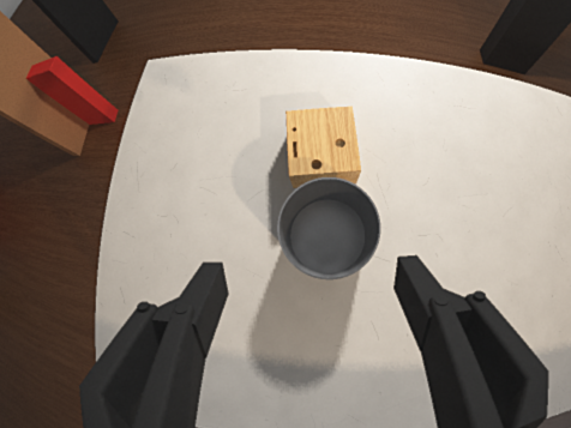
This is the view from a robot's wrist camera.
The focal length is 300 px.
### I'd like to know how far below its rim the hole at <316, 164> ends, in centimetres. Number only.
1

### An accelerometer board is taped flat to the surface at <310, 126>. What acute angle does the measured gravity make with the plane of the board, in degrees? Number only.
90

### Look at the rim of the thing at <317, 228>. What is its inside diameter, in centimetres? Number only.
10

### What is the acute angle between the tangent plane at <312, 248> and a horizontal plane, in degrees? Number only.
0

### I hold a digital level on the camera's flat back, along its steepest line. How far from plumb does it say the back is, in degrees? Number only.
78

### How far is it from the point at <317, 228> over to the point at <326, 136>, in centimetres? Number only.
12

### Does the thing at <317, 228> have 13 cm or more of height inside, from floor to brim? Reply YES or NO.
NO

